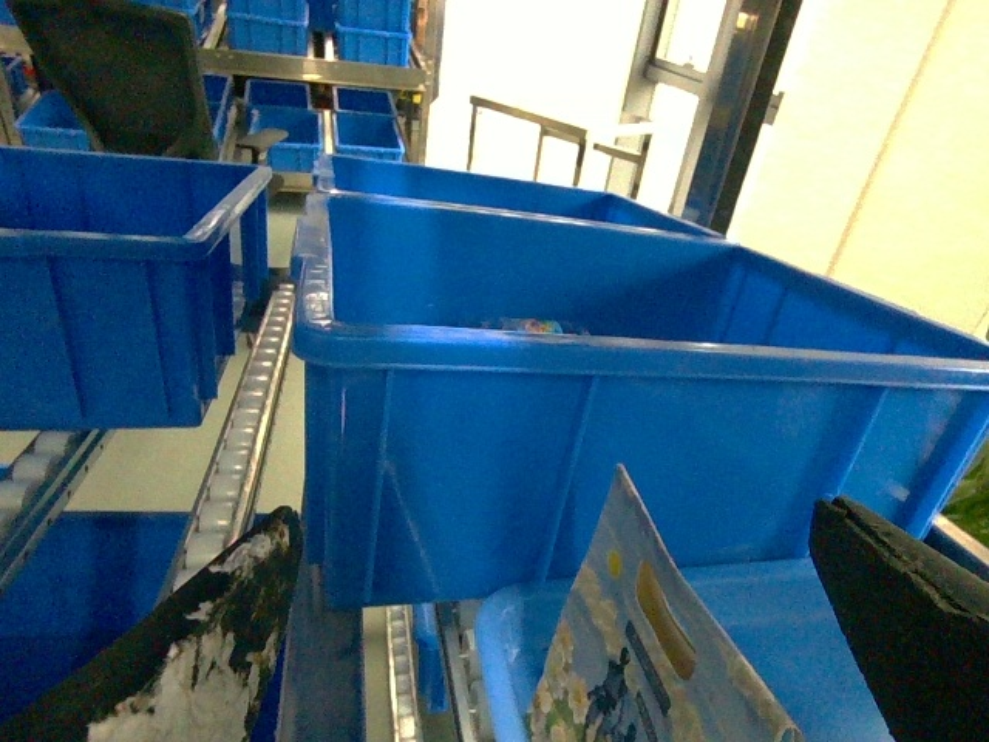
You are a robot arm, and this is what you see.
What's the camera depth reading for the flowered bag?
approx. 9.1 inches
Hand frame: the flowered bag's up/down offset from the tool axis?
down 5.4 inches
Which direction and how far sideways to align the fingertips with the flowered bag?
right 1.6 inches
